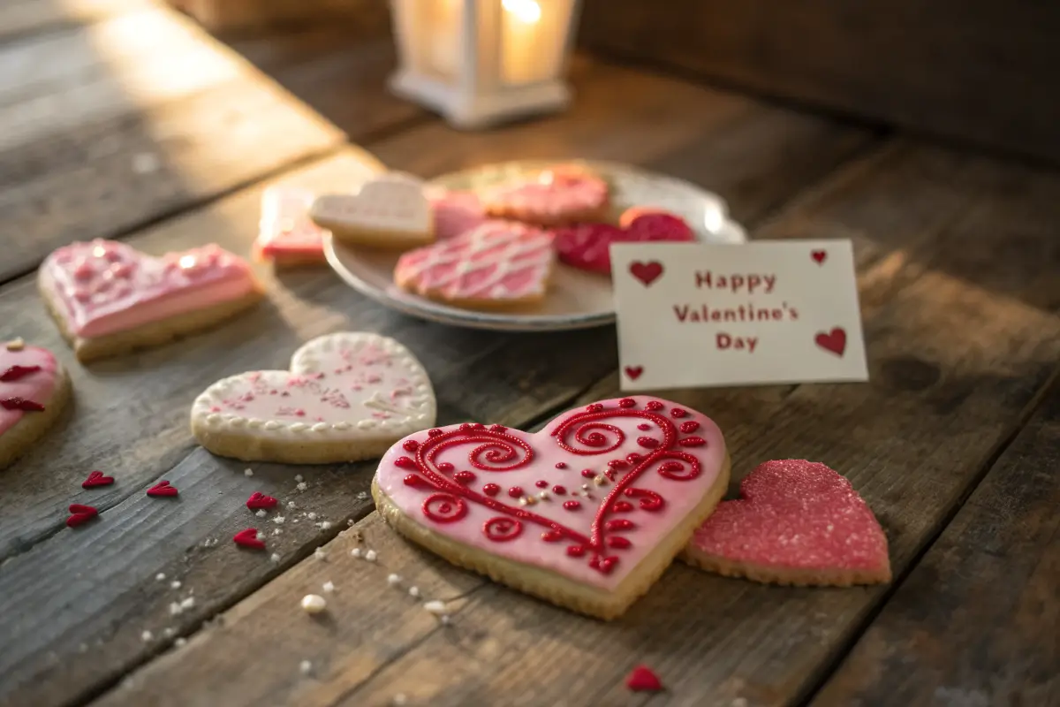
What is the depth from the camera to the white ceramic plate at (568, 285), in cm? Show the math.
Edge pixels: (323, 240), (746, 240)
Actual size across the line of sight ≈ 15.8 cm
Size in pixels = 746 - 323 = 423 px
Focal length ≈ 1410 px
Depth = focal length × actual size / size in pixels = 1410 × 15.8 / 423 = 52.7 cm
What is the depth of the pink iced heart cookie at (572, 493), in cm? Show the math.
Edge pixels: (371, 488), (727, 488)
Actual size across the line of sight ≈ 10.5 cm
Size in pixels = 727 - 371 = 356 px
Depth = focal length × actual size / size in pixels = 1410 × 10.5 / 356 = 41.6 cm
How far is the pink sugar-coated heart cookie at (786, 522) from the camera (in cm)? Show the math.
Edge pixels: (680, 555), (890, 563)
Actual size across the line of sight ≈ 6.1 cm
Size in pixels = √((890 - 680)² + (563 - 555)²) = 210 px
Depth = focal length × actual size / size in pixels = 1410 × 6.1 / 210 = 41.0 cm
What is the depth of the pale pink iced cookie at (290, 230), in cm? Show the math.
Edge pixels: (289, 185), (289, 265)
Actual size across the line of sight ≈ 3.2 cm
Size in pixels = 265 - 185 = 80 px
Depth = focal length × actual size / size in pixels = 1410 × 3.2 / 80 = 56.4 cm
